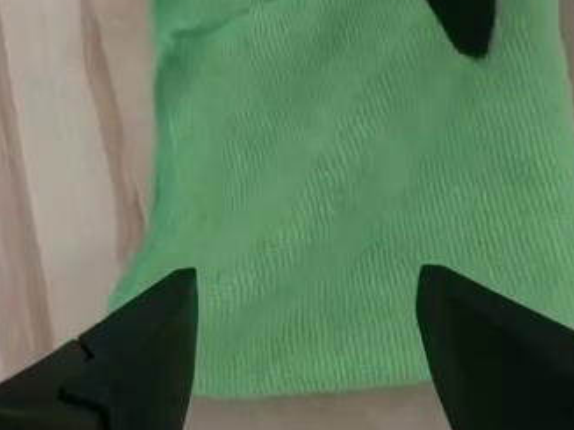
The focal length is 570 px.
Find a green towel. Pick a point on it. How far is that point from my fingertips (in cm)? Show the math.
Where the fingertips would meet: at (308, 290), depth ≈ 10.9 cm
Green towel: at (367, 155), depth ≈ 21.2 cm
Forward = object depth − fingertip depth = 21.2 − 10.9 = 10.3 cm
Right of the fingertips ≈ 3.2 cm
Down from the fingertips ≈ -3.3 cm
Straight-line distance = √(forward² + right² + down²) = √(10.3² + 3.2² + (-3.3)²) = 11.3 cm
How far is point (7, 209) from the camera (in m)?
0.244
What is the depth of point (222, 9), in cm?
23.7
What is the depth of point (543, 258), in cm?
18.8
